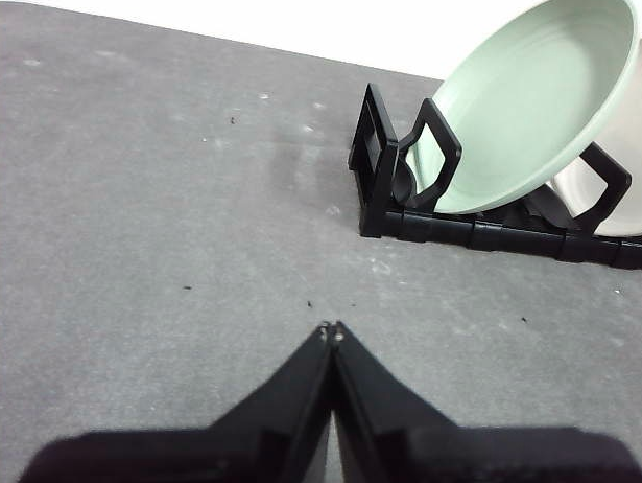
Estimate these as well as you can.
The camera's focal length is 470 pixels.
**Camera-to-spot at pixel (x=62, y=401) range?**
8.4 inches

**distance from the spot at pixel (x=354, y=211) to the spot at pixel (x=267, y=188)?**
2.9 inches

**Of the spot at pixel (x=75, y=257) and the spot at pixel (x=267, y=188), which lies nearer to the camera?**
the spot at pixel (x=75, y=257)

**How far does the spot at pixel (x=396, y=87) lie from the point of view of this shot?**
26.3 inches

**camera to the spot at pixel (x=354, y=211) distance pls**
15.2 inches

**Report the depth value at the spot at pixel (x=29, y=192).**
12.8 inches

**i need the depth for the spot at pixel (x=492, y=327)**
11.9 inches

